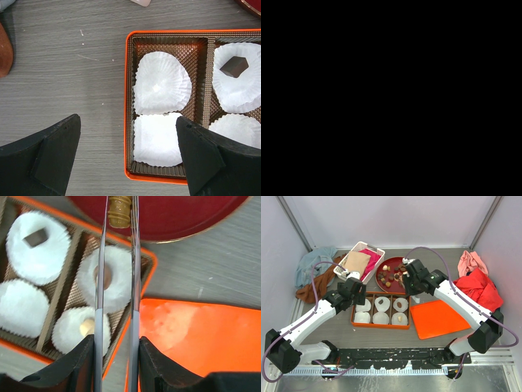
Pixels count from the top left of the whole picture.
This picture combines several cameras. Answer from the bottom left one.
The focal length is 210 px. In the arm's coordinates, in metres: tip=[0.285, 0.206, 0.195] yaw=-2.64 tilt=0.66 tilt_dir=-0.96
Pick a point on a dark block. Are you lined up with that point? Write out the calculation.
Dark block: at (36, 238)
Going straight down, the gripper lands at: (126, 303)
Offset right in the image ≈ -0.123 m
Offset up in the image ≈ 0.089 m
Image right, in the arm's axes = (cos(yaw), sin(yaw)) = (cos(-2.64), sin(-2.64)) = (-0.877, -0.481)
Image up, in the arm's axes = (-sin(yaw), cos(yaw)) = (0.481, -0.877)
Move = offset right * image right + offset up * image up = -0.123 * (-0.877, -0.481) + 0.089 * (0.481, -0.877) = (0.151, -0.019) m
Goal = tip + move = (0.285, 0.206) + (0.151, -0.019) = (0.436, 0.187) m
Distance to move = sqrt(0.151^2 + (-0.019)^2) = 0.152 m
Lined up (within 0.02 m)? 0.152 >= 0.02, so no
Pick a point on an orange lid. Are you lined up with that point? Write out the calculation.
Orange lid: at (231, 336)
Going straight down, the gripper lands at: (126, 303)
Offset right in the image ≈ 0.165 m
Offset up in the image ≈ -0.054 m
Image right, in the arm's axes = (cos(yaw), sin(yaw)) = (cos(-2.64), sin(-2.64)) = (-0.877, -0.481)
Image up, in the arm's axes = (-sin(yaw), cos(yaw)) = (0.481, -0.877)
Move = offset right * image right + offset up * image up = 0.165 * (-0.877, -0.481) + (-0.054) * (0.481, -0.877) = (-0.171, -0.032) m
Goal = tip + move = (0.285, 0.206) + (-0.171, -0.032) = (0.114, 0.174) m
Distance to move = sqrt((-0.171)^2 + (-0.032)^2) = 0.174 m
Lined up (within 0.02 m)? 0.174 >= 0.02, so no
